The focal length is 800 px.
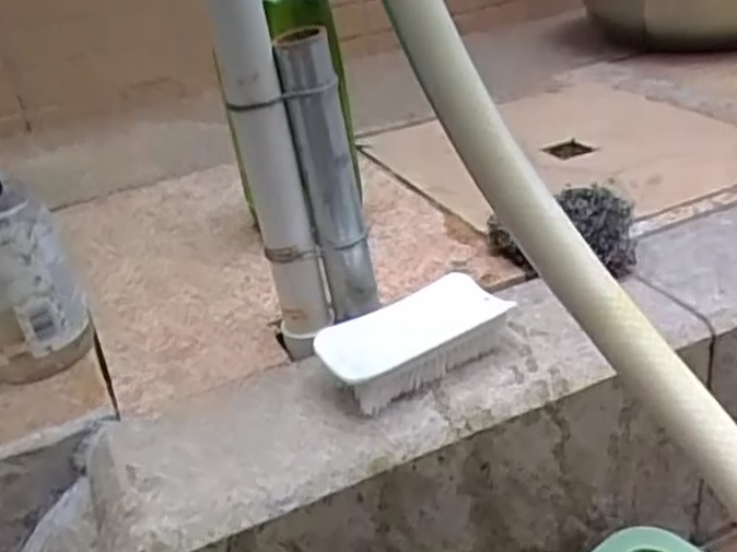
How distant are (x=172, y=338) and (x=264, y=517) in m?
0.19

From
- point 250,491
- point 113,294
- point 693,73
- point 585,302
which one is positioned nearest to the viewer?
point 585,302

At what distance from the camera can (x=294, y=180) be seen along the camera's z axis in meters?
0.49

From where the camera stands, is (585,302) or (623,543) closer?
(585,302)

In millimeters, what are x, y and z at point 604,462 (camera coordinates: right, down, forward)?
(151, 120, 504)

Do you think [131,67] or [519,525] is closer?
[519,525]

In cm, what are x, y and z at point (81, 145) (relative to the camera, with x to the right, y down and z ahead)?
(-32.6, -14.9, 92.7)

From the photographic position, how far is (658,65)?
0.97m

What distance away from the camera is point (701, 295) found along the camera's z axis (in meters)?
0.53

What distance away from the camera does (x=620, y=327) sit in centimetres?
23.5

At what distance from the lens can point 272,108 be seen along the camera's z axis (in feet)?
1.50

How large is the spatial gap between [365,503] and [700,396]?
0.25 meters

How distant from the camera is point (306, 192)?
49.3 centimetres

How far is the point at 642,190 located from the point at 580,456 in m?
0.28

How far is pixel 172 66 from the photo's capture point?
3.345ft

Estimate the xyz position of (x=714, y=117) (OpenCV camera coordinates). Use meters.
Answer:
(0.355, -0.163, 0.790)

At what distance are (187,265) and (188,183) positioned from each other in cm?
17.6

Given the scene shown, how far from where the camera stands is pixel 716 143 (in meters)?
0.74

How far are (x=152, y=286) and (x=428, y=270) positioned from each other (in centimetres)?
21.5

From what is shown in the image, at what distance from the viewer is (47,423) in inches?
19.27

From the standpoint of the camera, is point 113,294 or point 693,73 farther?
point 693,73

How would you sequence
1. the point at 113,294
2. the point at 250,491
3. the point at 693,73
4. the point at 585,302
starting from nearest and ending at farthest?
the point at 585,302
the point at 250,491
the point at 113,294
the point at 693,73

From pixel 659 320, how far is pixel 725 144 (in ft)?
1.02
